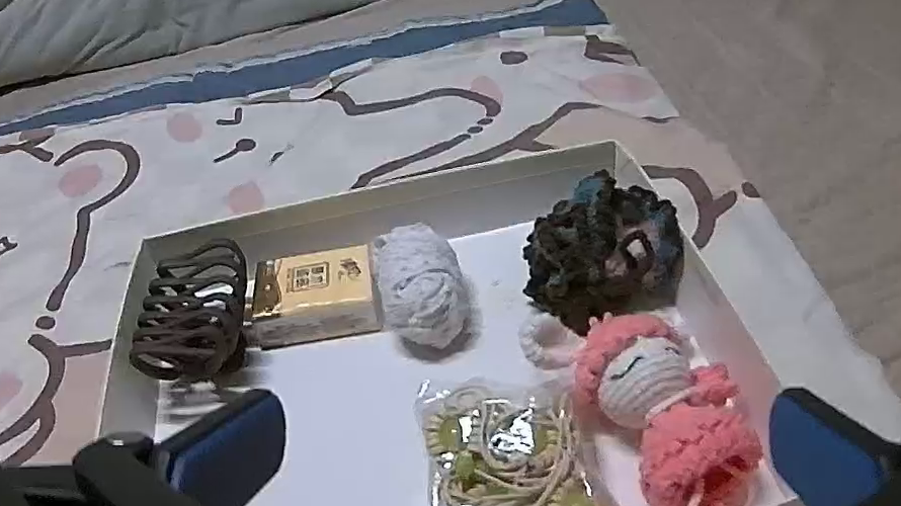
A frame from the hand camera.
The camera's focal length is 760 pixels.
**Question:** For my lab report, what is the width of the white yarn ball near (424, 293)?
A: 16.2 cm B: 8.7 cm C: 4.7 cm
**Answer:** C: 4.7 cm

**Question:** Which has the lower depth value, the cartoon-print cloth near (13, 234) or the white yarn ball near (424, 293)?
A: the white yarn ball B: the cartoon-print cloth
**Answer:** A: the white yarn ball

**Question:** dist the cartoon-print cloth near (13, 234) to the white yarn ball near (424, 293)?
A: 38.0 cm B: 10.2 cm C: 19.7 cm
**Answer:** A: 38.0 cm

